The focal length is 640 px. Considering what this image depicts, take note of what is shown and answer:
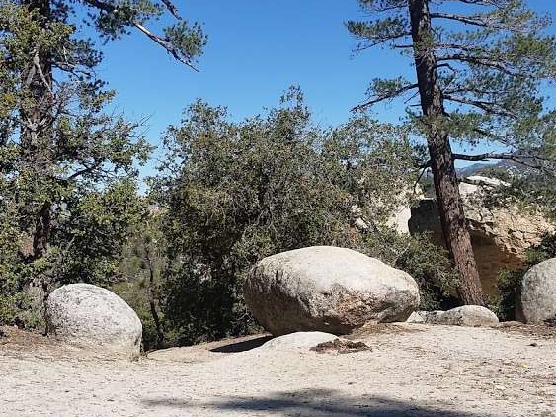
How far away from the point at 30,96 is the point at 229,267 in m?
5.53

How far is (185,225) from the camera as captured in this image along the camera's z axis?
538 inches

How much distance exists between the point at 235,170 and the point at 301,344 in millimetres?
5404

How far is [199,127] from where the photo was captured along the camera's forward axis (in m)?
13.6

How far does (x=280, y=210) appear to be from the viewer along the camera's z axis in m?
13.1

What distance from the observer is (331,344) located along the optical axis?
26.1 feet

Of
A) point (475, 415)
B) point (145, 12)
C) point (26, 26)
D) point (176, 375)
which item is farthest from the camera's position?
point (145, 12)

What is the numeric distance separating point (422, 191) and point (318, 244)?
323 cm

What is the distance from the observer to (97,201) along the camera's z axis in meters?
10.5

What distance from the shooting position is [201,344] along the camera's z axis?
12245mm

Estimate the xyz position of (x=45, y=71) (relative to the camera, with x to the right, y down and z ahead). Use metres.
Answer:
(-4.29, -2.52, 11.87)

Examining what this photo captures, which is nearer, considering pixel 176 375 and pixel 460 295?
pixel 176 375

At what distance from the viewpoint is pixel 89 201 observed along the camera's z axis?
34.2 feet

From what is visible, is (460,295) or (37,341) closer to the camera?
(37,341)

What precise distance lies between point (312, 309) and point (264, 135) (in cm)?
494

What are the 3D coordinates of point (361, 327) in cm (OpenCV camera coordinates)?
(122, 174, 928)

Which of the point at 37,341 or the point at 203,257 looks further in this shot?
the point at 203,257

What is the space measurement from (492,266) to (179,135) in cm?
844

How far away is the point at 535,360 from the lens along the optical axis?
265 inches

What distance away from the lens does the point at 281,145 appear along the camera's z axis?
13.0 meters

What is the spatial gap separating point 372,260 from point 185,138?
5.46 meters

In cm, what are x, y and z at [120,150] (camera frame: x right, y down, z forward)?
(-267, -98, 1088)

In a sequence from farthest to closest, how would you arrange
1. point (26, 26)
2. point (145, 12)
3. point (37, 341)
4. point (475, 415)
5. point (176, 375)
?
point (145, 12) > point (26, 26) > point (37, 341) > point (176, 375) > point (475, 415)
